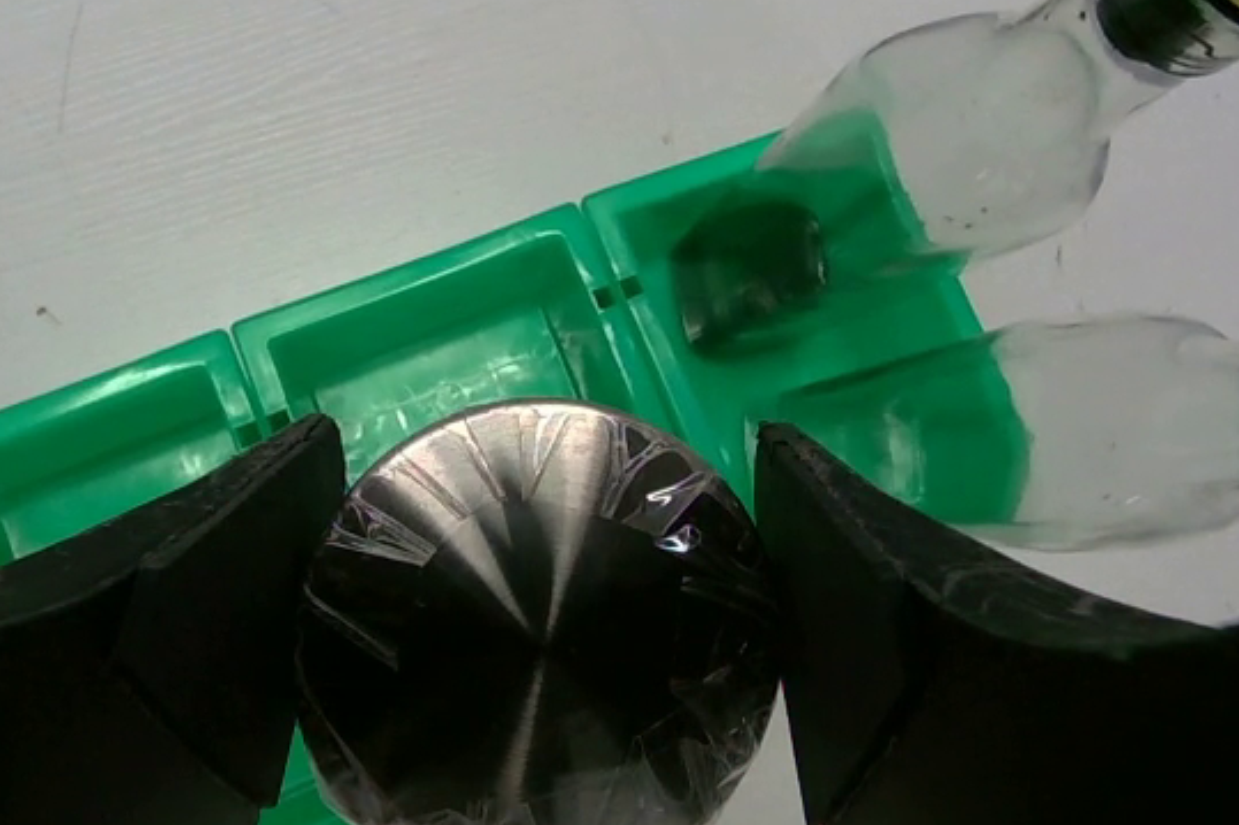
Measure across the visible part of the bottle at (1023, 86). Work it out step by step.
Actual size ~ 4.7 cm
Edge pixels: (976, 13), (1094, 195)
Size in pixels = sqrt((1094 - 976)**2 + (195 - 13)**2) = 217 px
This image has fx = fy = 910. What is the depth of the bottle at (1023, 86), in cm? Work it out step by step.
Depth = focal length * actual size / size in pixels = 910 * 4.7 / 217 = 19.7 cm
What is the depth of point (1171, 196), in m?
0.440
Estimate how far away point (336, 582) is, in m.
0.115
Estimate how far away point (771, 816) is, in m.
0.359
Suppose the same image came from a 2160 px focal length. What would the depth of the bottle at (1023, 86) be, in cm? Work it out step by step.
Depth = focal length * actual size / size in pixels = 2160 * 4.7 / 217 = 46.8 cm
